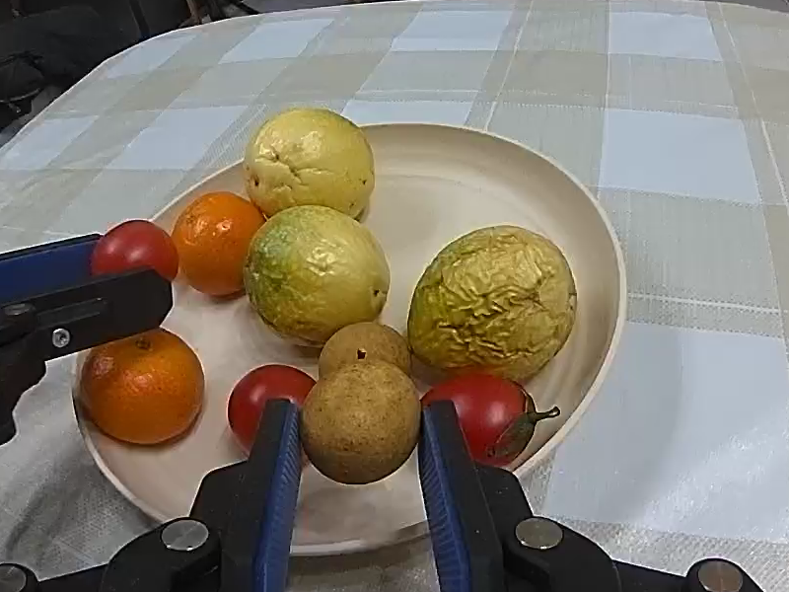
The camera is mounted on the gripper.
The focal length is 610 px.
The side of the image the red tomato at 139,243 must move toward to reach the cream plate at 446,181 is the right.
toward the small brown round fruit at 364,411, the camera-relative depth direction for the red tomato at 139,243: closer
Pushing the small brown round fruit at 364,411 to the cream plate at 446,181 moves it, in depth from the camera, farther
direction to move the small brown round fruit at 364,411 to reach the red tomato at 139,243, left or right: left
the on-screen vertical direction for getting the small brown round fruit at 364,411 to the red tomato at 139,243 is up
Considering only the image's vertical axis, the way the cream plate at 446,181 lies from the small brown round fruit at 364,411 is up.
